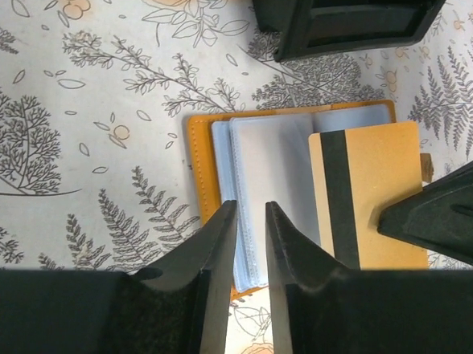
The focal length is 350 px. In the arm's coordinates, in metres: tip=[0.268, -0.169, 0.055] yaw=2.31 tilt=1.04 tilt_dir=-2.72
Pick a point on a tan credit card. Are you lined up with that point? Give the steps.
Tan credit card: pixel (364, 157)
Spot straight below the gripper: (210, 205)
Gap right in the image ≈ 0.060 m
Gap up in the image ≈ 0.025 m
Image right, in the arm's axes = (cos(yaw), sin(yaw)) = (cos(2.31), sin(2.31)) = (-0.674, 0.739)
Image up, in the arm's axes = (-sin(yaw), cos(yaw)) = (-0.739, -0.674)
Move = gap right × image right + gap up × image up = 0.060 × (-0.674, 0.739) + 0.025 × (-0.739, -0.674) = (-0.059, 0.027) m
Target = tip + move = (0.268, -0.169) + (-0.059, 0.027) = (0.209, -0.142) m
Length of the move = √((-0.059)² + 0.027²) = 0.065 m
Lined up (within 0.02 m)? 0.065 ≥ 0.02, so no
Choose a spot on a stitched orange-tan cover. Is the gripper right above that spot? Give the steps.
Stitched orange-tan cover: pixel (199, 131)
Spot straight below the gripper: (210, 205)
Gap right in the image ≈ -0.009 m
Gap up in the image ≈ 0.041 m
Image right, in the arm's axes = (cos(yaw), sin(yaw)) = (cos(2.31), sin(2.31)) = (-0.674, 0.739)
Image up, in the arm's axes = (-sin(yaw), cos(yaw)) = (-0.739, -0.674)
Move = gap right × image right + gap up × image up = -0.009 × (-0.674, 0.739) + 0.041 × (-0.739, -0.674) = (-0.024, -0.034) m
Target = tip + move = (0.268, -0.169) + (-0.024, -0.034) = (0.244, -0.203) m
Length of the move = √((-0.024)² + (-0.034)²) = 0.042 m
Lined up (within 0.02 m)? 0.042 ≥ 0.02, so no
